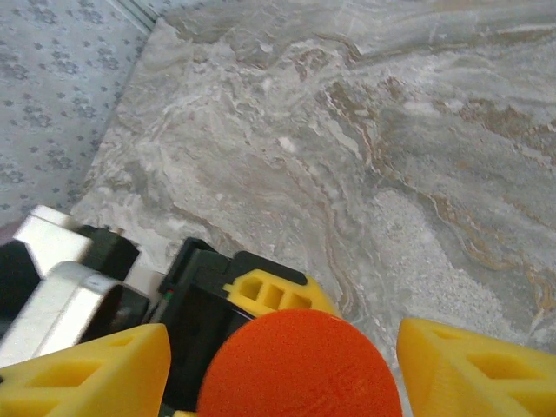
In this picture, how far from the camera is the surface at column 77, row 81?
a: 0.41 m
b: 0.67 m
b
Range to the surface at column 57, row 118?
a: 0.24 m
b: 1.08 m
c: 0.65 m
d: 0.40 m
c
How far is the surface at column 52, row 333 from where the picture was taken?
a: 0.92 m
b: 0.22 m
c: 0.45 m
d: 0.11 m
d
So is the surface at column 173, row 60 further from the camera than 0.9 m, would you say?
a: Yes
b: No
b
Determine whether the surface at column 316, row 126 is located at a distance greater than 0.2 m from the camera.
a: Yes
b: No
a
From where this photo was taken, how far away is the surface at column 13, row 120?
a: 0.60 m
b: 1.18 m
a
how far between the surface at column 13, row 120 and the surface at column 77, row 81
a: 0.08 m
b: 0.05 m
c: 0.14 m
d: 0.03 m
c
